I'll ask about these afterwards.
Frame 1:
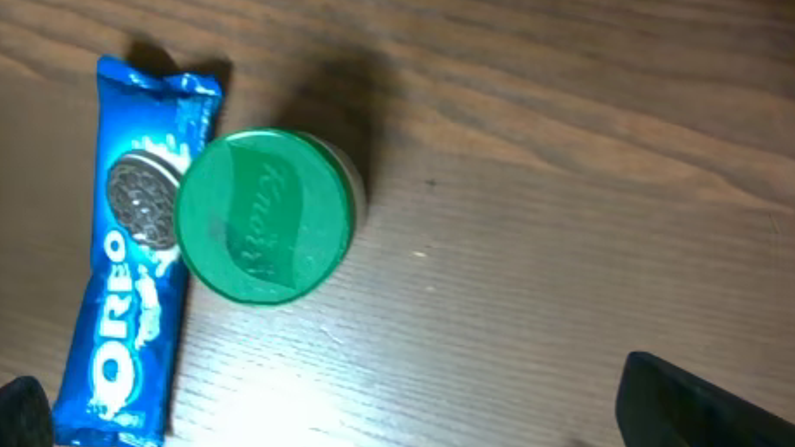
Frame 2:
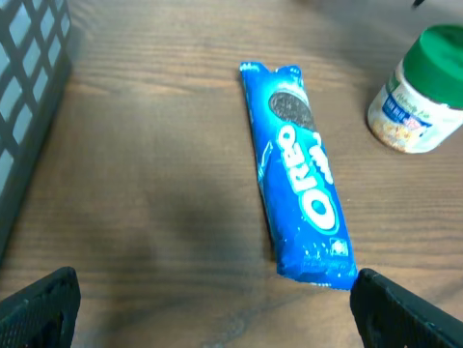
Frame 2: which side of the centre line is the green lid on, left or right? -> right
